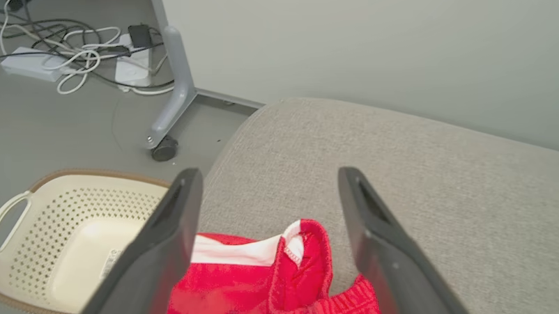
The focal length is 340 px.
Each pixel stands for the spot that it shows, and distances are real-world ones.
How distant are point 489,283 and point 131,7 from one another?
146.5 cm

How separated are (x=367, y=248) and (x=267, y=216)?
244mm

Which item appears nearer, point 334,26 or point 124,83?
point 334,26

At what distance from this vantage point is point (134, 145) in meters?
0.867

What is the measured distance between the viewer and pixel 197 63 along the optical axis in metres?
0.790

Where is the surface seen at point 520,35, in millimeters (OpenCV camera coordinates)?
(365, -184, 506)

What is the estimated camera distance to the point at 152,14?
4.188 ft

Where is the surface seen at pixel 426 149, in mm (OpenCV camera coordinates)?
(157, -8, 364)

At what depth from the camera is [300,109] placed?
42.8 centimetres

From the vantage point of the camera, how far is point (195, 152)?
831 millimetres

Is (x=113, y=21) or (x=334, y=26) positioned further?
(x=113, y=21)

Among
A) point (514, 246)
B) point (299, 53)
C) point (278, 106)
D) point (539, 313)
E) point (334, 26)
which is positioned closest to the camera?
point (539, 313)

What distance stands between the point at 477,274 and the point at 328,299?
0.138m

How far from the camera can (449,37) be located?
0.545 metres

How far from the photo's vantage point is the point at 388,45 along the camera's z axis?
59.5cm

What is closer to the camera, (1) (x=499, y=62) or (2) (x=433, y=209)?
(2) (x=433, y=209)

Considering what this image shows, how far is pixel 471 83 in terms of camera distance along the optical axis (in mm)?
594

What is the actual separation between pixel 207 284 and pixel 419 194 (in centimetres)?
20.6

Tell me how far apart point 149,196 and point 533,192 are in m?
0.569

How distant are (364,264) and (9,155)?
1048 mm

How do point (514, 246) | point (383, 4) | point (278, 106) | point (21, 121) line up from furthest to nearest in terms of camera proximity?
point (21, 121) > point (383, 4) > point (278, 106) > point (514, 246)

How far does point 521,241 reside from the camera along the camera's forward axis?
0.286 meters

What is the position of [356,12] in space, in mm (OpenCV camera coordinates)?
(130, -244, 569)
